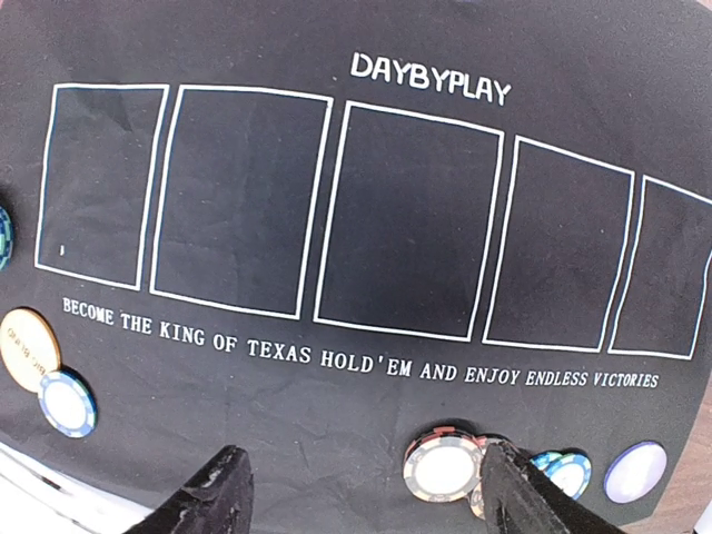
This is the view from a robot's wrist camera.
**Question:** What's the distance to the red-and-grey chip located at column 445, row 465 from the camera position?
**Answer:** 16.0 cm

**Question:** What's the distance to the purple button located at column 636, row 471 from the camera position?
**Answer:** 17.1 cm

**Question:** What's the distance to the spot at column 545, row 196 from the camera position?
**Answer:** 15.9 cm

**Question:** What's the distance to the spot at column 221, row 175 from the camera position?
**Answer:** 15.2 cm

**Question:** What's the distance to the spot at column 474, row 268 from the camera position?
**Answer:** 16.1 cm

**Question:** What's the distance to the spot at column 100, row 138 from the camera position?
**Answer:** 14.5 cm

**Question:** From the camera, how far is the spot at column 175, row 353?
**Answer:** 15.8 cm

